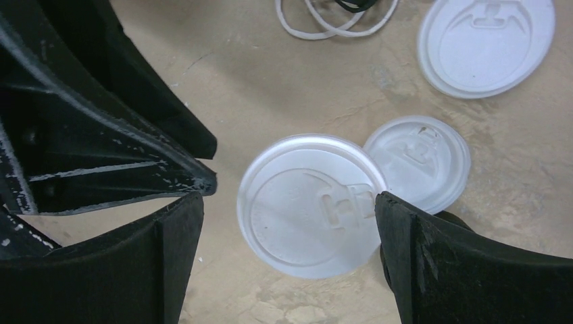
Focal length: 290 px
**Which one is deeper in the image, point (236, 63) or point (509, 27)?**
Point (236, 63).

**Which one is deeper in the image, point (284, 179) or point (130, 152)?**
Point (284, 179).

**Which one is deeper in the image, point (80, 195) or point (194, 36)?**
Point (194, 36).

